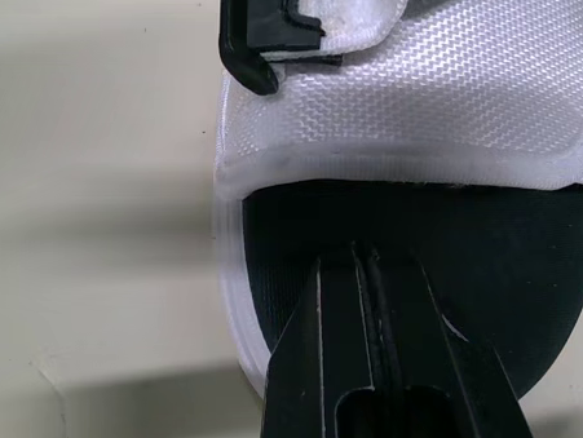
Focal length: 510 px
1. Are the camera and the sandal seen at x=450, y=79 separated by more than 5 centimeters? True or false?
true
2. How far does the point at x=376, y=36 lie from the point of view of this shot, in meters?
Around 0.082 meters.
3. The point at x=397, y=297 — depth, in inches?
The camera is 2.9 inches from the point at x=397, y=297.
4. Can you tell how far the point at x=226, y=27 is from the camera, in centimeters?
Close to 7.9 centimeters.
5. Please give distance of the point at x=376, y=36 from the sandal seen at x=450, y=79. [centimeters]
Around 1.7 centimeters.
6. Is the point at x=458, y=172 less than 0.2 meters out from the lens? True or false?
true
